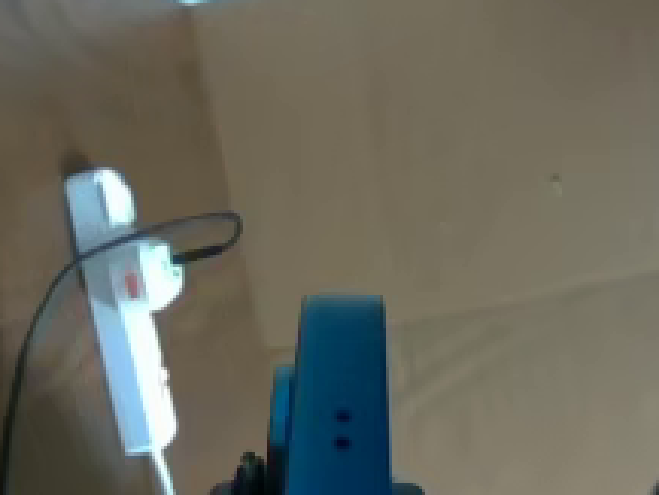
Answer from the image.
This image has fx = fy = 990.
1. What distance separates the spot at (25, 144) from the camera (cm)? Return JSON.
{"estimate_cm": 66.5}
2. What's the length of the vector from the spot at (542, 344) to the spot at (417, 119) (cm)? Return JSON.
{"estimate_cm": 27.3}
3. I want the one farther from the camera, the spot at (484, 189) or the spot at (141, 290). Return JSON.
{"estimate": "spot at (484, 189)"}
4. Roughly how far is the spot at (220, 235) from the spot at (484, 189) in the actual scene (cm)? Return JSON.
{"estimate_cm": 28.5}
